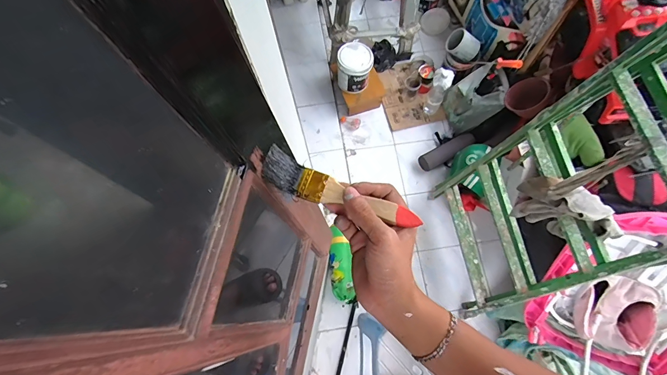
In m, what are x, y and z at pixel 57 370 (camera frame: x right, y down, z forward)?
(-0.117, 0.078, 0.148)

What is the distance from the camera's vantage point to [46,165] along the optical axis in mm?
1658

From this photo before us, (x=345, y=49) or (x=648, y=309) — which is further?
(x=345, y=49)

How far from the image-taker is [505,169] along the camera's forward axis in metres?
1.54

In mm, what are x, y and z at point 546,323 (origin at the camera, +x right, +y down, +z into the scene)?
(828, 528, 1337)

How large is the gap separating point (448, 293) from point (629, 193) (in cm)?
79.3

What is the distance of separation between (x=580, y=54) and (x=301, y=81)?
1.35 meters

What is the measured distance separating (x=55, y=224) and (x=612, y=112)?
2.54 meters

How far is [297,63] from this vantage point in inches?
78.40

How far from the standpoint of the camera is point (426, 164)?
184.5cm

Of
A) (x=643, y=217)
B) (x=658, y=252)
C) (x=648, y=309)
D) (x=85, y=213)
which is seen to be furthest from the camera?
(x=85, y=213)

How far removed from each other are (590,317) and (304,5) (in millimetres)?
2153

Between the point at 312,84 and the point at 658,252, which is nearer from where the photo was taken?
the point at 658,252

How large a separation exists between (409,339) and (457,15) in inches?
90.41

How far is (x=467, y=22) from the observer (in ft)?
6.64

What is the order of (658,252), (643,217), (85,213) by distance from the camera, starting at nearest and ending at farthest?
(658,252) → (643,217) → (85,213)

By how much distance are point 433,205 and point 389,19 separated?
1315 mm

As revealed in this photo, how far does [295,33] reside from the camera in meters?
2.19

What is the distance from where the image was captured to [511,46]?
5.658 feet

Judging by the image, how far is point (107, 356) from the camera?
0.18 m

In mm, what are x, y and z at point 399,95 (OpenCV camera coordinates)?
(383, -529, 2013)

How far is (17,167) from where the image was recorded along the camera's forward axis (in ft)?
5.32
